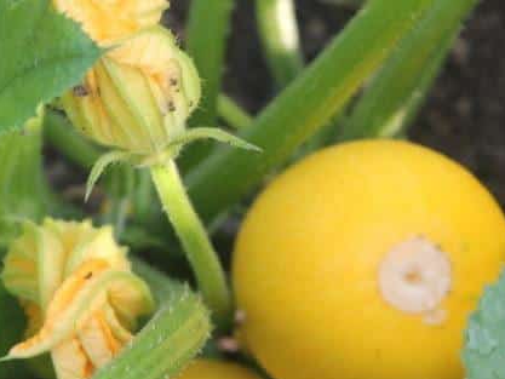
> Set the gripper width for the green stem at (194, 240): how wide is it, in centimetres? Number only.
1.0
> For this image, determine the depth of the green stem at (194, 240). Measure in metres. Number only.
0.684
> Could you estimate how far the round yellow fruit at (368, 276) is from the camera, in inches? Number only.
27.3
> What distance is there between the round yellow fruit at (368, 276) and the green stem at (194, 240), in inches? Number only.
2.5
